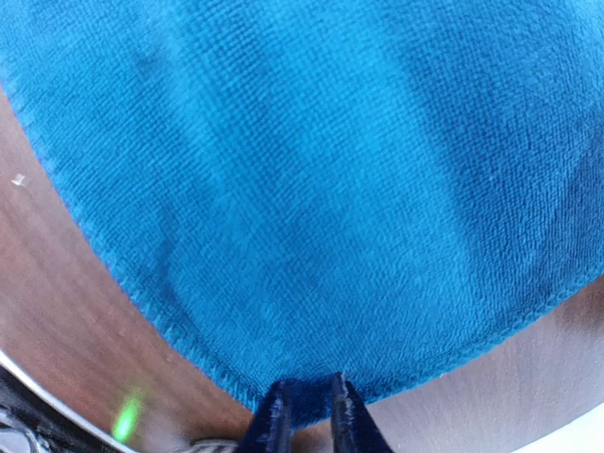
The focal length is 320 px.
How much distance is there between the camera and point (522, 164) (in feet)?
0.20

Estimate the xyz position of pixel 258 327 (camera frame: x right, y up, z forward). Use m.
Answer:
(-0.013, -0.027, 0.080)

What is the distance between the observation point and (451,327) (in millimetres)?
82

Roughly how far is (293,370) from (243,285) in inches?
1.23

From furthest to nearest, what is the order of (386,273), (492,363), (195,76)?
1. (492,363)
2. (386,273)
3. (195,76)

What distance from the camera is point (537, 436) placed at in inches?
6.16

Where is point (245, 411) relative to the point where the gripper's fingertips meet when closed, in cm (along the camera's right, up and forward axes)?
(-2.5, -1.8, 1.6)

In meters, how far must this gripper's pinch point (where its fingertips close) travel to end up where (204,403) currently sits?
0.05

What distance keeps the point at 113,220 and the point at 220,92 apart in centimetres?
3.9

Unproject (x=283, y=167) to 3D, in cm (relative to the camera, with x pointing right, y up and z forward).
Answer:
(-0.5, 1.1, 6.4)

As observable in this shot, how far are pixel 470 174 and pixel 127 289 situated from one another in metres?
0.09

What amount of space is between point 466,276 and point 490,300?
1.3cm

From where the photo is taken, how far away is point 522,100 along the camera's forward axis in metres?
0.06

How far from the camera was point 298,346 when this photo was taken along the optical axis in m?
0.08

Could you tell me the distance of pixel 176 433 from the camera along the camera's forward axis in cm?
12.5

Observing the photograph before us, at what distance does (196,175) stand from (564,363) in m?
0.17

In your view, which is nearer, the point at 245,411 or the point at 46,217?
the point at 46,217

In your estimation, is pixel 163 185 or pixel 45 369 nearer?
pixel 163 185

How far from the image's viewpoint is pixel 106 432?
0.453ft

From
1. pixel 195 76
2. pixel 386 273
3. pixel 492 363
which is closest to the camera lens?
pixel 195 76

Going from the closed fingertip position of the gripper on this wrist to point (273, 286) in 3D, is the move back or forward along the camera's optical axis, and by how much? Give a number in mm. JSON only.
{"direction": "back", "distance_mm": 17}

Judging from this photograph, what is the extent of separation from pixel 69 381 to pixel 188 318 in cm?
9.9

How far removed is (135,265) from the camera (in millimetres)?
71

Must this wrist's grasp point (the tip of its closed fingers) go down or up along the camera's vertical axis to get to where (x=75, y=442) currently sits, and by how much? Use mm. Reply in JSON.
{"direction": "down", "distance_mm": 87}

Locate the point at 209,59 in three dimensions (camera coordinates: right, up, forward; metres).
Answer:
(-0.018, 0.031, 0.053)

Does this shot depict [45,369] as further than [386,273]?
Yes

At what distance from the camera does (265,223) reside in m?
0.07
